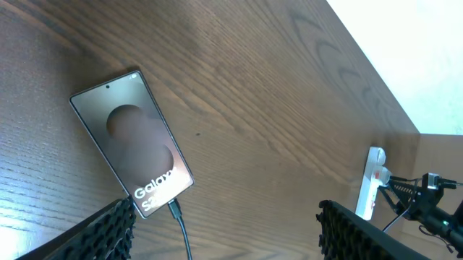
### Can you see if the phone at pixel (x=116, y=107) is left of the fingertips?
yes

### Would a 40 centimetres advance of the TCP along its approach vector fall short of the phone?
no

